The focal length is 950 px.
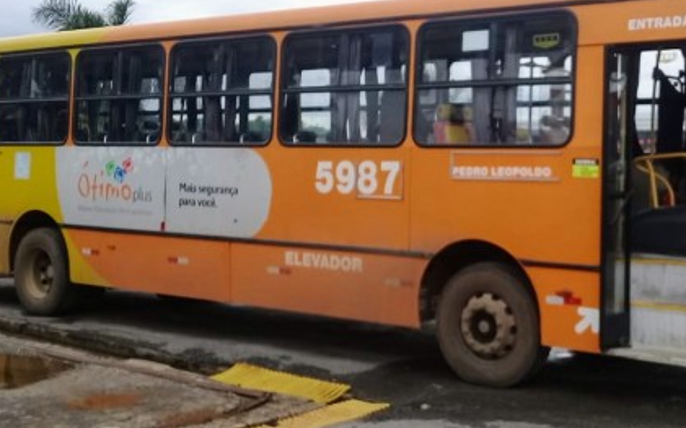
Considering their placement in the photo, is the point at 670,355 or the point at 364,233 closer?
the point at 670,355

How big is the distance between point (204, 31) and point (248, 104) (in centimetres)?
95

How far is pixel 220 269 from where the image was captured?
9.31 m

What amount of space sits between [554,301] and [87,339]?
196 inches

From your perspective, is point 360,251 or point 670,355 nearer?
point 670,355

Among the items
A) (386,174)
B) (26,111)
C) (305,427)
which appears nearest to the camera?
(305,427)

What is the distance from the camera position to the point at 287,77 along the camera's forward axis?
28.6ft

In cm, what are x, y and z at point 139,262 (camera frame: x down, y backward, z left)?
(51, -1004, 213)

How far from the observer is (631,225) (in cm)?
681

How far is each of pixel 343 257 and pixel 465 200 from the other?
1.36 meters

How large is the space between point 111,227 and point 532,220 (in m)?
5.06

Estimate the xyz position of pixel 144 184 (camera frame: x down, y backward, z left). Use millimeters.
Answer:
(-307, -9916, 2062)

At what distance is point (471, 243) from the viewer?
25.0ft

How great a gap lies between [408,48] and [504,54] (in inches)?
35.8

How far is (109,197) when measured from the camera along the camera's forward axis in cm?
1030

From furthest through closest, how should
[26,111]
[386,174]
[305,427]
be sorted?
[26,111] → [386,174] → [305,427]

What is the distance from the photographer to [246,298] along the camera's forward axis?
29.8ft

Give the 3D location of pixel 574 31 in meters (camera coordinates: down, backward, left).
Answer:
(-1.36, -6.93, -1.72)

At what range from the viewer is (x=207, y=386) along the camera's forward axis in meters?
7.51

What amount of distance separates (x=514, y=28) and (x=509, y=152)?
97cm

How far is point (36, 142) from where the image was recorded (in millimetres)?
11033

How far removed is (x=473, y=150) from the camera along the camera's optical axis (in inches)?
294
